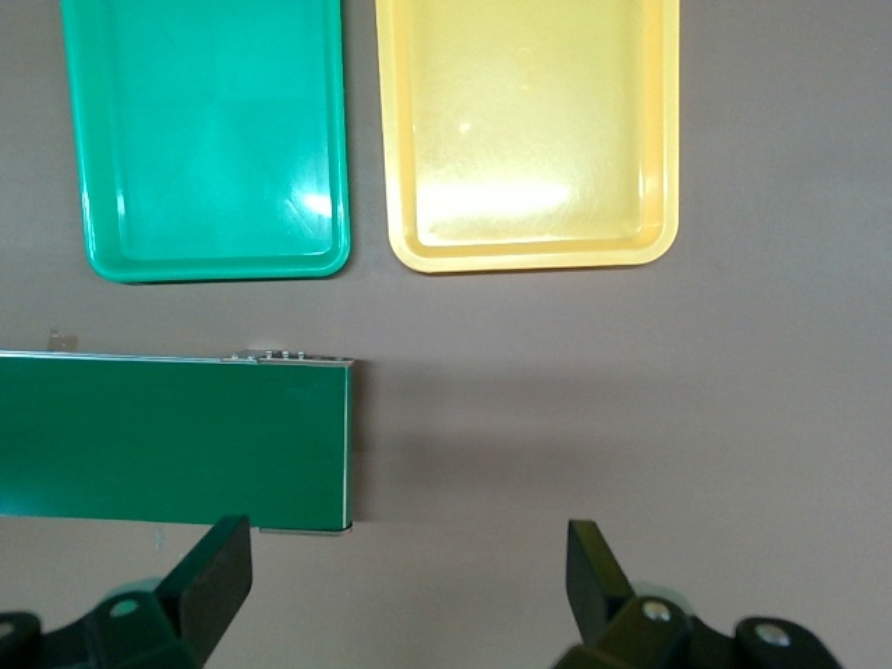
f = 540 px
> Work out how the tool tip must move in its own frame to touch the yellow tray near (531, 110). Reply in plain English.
Expressed in the hand's own frame, the displacement to the yellow tray is 3.6 inches to the right, 9.1 inches up and 14.6 inches forward.
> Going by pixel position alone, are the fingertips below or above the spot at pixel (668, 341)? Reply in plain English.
In the photo, the fingertips are below the spot at pixel (668, 341).
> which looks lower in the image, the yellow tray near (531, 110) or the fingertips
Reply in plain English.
In the image, the fingertips appear lower than the yellow tray near (531, 110).
